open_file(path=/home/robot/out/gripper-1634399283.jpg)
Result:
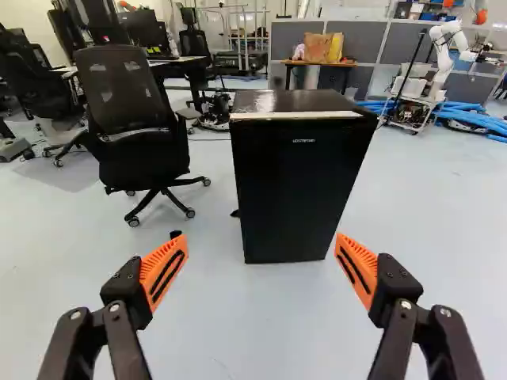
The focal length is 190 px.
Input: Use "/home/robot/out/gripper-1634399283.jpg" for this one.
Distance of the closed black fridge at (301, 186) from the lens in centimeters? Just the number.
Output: 71.7
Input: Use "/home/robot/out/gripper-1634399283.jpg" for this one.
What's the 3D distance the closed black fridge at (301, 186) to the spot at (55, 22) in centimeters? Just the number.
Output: 429.4
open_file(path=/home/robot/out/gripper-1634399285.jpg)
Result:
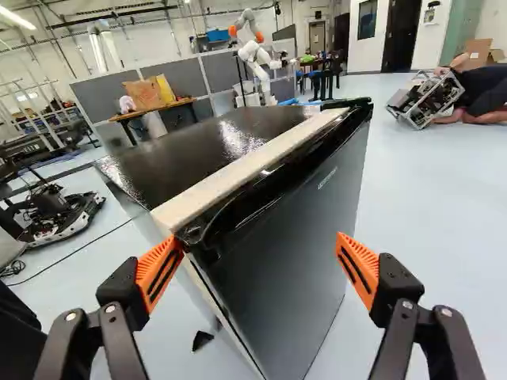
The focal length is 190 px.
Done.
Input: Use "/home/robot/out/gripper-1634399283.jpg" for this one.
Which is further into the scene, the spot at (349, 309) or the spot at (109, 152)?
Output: spot at (109, 152)
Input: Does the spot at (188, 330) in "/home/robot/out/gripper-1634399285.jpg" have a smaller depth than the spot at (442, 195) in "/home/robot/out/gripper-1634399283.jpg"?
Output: Yes.
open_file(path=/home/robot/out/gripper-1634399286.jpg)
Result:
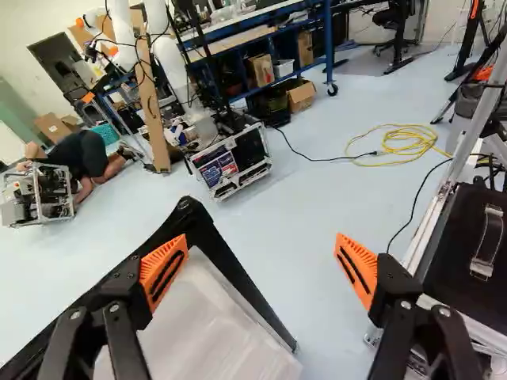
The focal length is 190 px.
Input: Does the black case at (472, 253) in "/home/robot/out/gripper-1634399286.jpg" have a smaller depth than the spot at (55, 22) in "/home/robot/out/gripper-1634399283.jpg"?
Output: Yes.
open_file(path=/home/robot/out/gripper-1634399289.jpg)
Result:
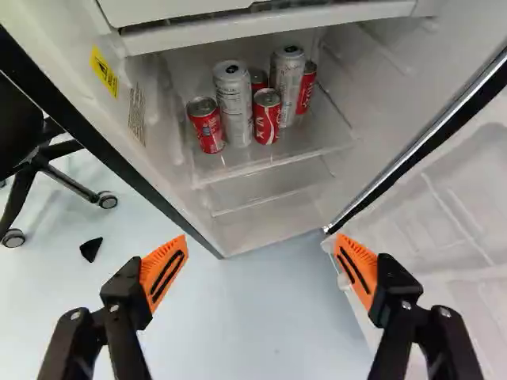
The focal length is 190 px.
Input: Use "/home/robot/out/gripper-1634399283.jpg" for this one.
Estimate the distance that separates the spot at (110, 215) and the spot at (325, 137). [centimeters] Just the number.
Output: 150.7
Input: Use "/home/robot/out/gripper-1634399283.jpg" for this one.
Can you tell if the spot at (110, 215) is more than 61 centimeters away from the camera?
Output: Yes.
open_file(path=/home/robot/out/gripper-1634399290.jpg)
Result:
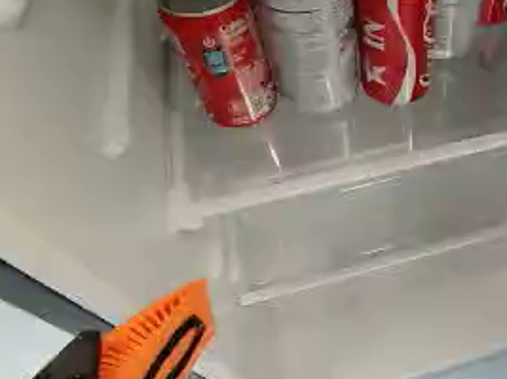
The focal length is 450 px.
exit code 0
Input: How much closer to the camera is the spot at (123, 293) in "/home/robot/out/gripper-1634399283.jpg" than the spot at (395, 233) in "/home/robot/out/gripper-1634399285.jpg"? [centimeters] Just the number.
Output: 93.4
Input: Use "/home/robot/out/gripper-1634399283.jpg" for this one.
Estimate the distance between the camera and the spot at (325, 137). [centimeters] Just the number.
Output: 59.4
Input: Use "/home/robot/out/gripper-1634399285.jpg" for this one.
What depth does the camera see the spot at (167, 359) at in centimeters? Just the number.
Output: 73.7
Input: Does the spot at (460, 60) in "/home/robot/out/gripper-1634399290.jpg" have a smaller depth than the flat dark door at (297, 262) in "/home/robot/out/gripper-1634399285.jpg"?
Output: No.
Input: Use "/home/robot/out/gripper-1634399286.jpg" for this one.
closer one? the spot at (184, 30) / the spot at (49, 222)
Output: spot at (184, 30)
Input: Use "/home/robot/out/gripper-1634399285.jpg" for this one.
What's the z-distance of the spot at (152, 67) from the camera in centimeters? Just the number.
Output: 236.6
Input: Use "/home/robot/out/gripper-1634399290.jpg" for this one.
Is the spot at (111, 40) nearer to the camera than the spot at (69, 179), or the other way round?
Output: spot at (69, 179)
